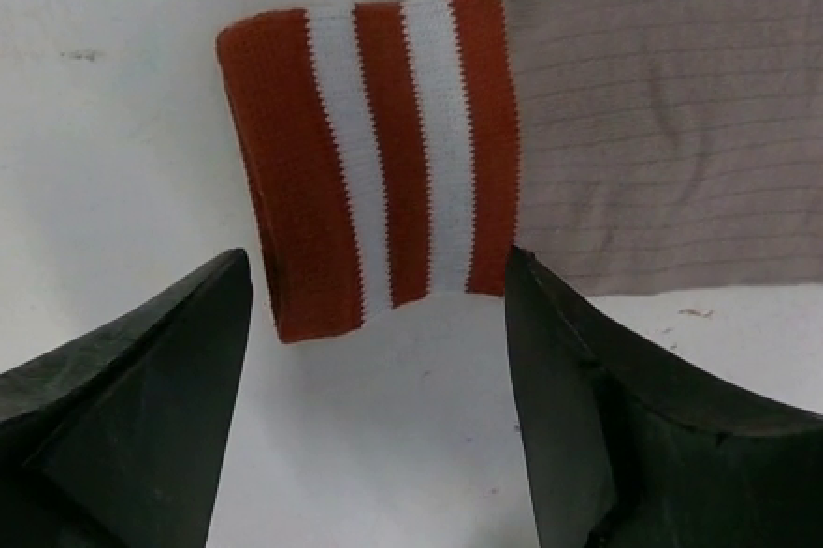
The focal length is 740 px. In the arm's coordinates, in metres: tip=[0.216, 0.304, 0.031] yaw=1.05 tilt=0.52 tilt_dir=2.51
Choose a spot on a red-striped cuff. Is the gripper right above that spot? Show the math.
Red-striped cuff: at (375, 115)
Going straight down, the gripper lands at: (373, 244)
Gap right in the image ≈ 0.001 m
Gap up in the image ≈ 0.028 m
Image right, in the arm's axes = (cos(yaw), sin(yaw)) = (cos(1.05), sin(1.05)) = (0.498, 0.867)
Image up, in the arm's axes = (-sin(yaw), cos(yaw)) = (-0.867, 0.498)
Move = gap right · image right + gap up · image up = 0.001 · (0.498, 0.867) + 0.028 · (-0.867, 0.498) = (-0.024, 0.015) m
Target = tip + move = (0.216, 0.304) + (-0.024, 0.015) = (0.192, 0.319) m
Length of the move = √((-0.024)² + 0.015²) = 0.028 m
Lined up (within 0.02 m)? 0.028 ≥ 0.02, so no
